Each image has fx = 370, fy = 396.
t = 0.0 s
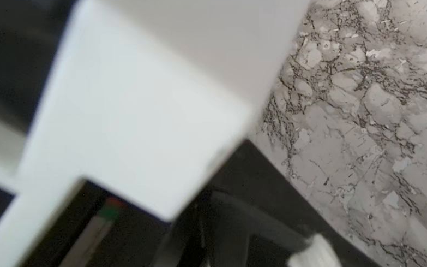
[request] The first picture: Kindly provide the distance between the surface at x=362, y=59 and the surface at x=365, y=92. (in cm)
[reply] 3.4
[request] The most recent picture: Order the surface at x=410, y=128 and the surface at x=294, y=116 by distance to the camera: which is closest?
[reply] surface at x=410, y=128
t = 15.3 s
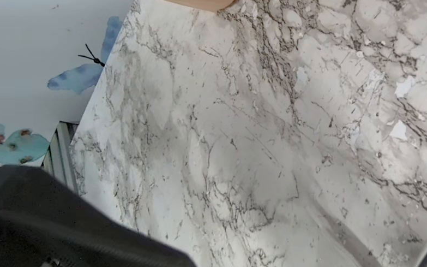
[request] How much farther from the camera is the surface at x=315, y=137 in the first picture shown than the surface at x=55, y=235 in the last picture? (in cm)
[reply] 11.3
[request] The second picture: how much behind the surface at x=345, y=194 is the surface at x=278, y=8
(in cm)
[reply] 8.0
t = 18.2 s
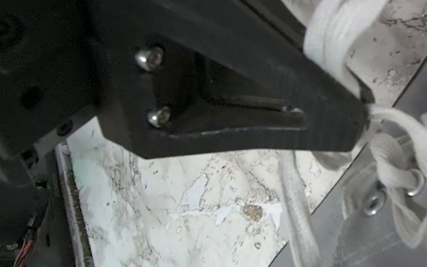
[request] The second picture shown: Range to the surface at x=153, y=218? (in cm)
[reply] 38.7
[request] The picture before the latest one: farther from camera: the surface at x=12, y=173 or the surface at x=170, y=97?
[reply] surface at x=170, y=97
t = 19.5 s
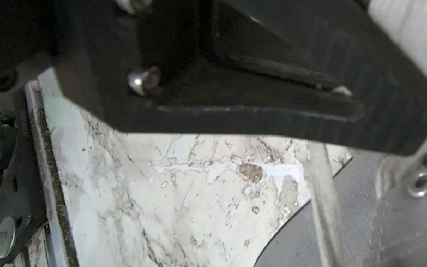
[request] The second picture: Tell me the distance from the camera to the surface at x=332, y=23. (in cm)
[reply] 23.4
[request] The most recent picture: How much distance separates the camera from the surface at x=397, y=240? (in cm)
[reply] 9.4
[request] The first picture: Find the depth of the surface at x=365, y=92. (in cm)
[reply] 26.4
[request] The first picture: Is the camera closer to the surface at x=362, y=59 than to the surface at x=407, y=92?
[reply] no
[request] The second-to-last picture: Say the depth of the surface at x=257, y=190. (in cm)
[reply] 24.5
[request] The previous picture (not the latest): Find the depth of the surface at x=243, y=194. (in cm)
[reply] 25.5
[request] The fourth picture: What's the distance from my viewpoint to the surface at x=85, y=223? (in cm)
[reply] 31.9
